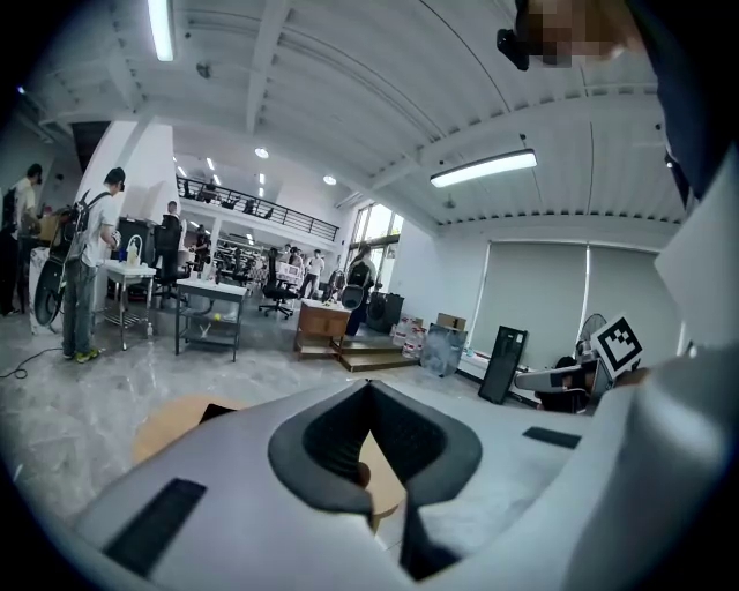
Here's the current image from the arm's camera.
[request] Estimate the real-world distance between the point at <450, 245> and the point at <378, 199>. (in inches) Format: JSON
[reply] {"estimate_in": 74.8}
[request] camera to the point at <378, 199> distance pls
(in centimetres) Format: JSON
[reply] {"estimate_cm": 280.4}
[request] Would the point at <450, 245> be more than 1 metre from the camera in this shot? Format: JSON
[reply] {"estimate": true}
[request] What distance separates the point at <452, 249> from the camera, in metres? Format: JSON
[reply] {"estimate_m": 3.503}
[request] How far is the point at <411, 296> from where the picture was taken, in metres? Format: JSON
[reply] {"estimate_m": 4.220}
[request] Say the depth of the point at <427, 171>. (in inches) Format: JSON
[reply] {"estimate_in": 83.9}
